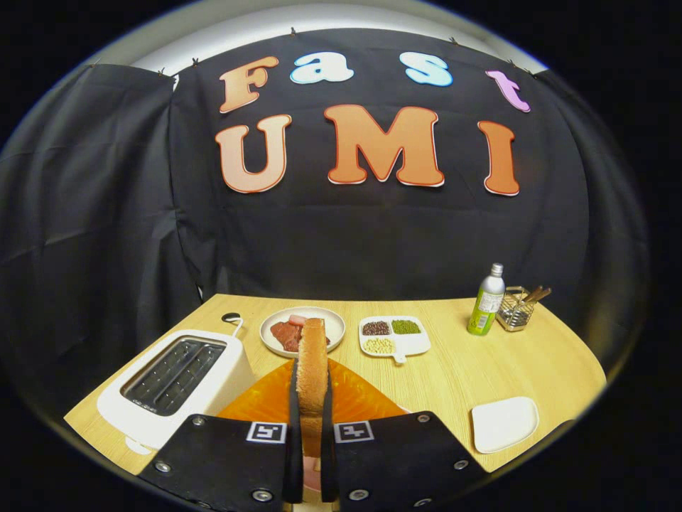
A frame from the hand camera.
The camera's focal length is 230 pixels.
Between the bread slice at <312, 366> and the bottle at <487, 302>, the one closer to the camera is the bread slice.
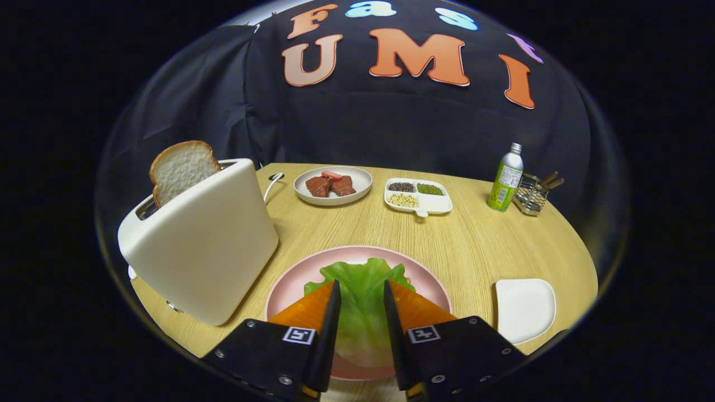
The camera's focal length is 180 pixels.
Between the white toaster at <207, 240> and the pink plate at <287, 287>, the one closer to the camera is the white toaster.
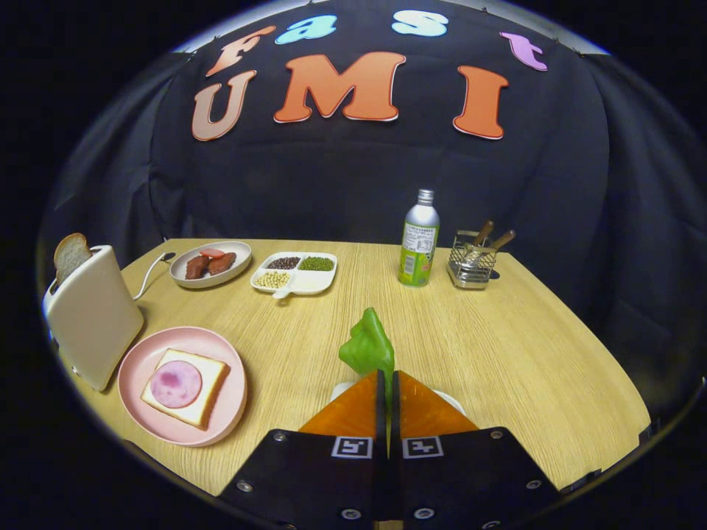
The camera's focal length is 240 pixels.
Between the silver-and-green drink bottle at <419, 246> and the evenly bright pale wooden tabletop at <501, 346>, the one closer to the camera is the evenly bright pale wooden tabletop.
